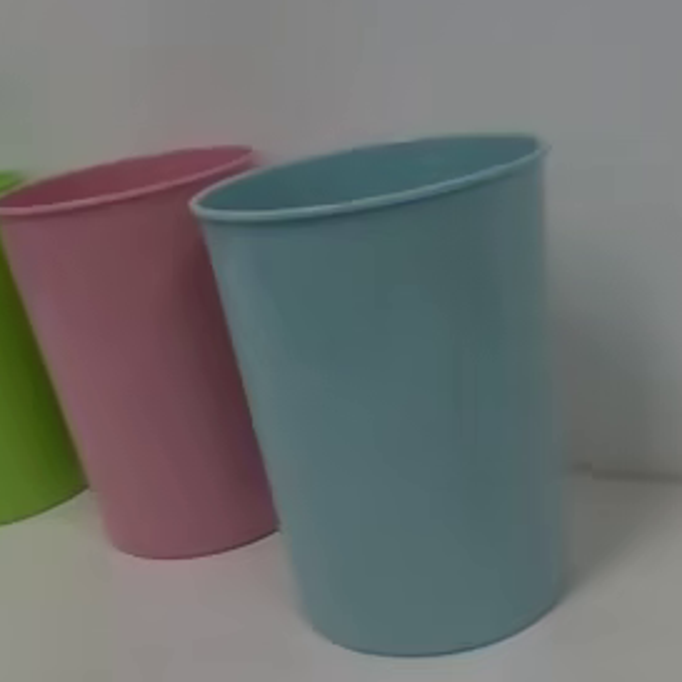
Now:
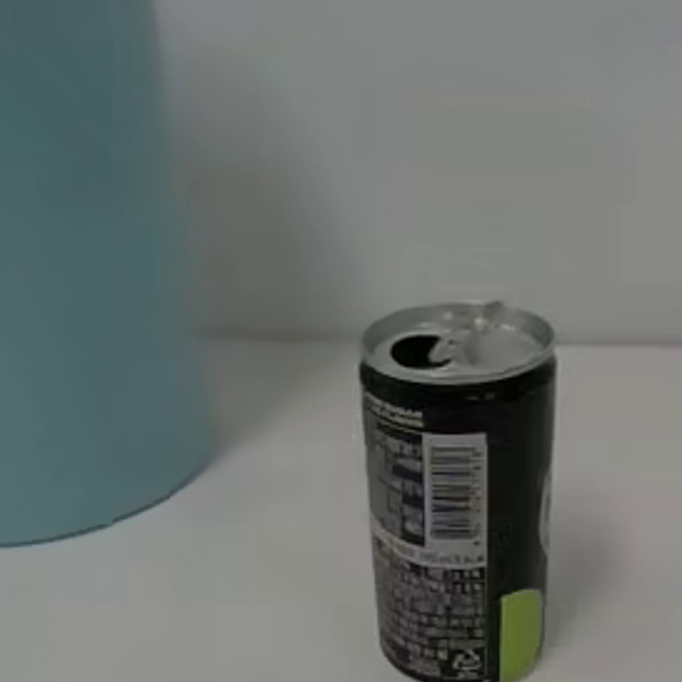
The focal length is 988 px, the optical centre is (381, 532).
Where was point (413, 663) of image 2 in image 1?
out of view
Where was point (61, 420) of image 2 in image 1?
[455, 568]
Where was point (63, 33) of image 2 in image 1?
[484, 295]
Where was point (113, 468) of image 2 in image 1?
[489, 603]
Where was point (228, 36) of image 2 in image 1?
[594, 235]
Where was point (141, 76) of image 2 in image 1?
[534, 310]
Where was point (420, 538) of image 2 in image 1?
out of view
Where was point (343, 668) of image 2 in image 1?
out of view
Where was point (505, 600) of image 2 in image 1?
out of view
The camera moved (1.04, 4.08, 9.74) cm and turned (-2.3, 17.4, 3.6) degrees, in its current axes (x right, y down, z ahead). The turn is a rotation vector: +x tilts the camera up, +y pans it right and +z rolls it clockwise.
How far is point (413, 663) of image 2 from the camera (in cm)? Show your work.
In image 1: out of view, so can't triangulate
Depth: about 29.1 cm
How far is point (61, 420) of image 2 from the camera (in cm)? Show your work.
In image 1: (455, 568)
Lens distortion: small
With the camera's turn undone = (455, 568) rotated by (2.3, -17.4, -3.6) degrees = (152, 533)
Disparity in y = 533 - 420 = 113 px
Pixels from centre = 533 - 532 = 1 px
Depth = (focal length * move down - pixels from centre * move ahead) / disparity = (988 * 4.08 - 1 * 9.74) / 113 = (4031.04 - 9.74) / 113 = 4021.3 / 113 = 35.6 cm
